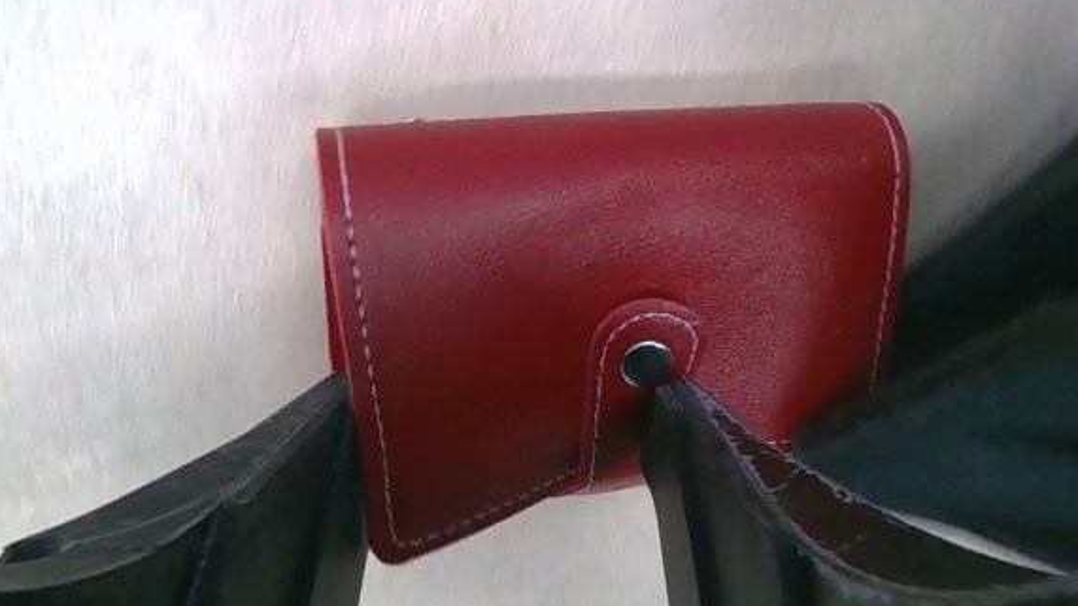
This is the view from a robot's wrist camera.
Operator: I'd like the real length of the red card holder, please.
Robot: Approx. 10.0cm
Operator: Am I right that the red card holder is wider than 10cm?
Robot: No
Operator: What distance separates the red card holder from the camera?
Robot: Approx. 13.2cm
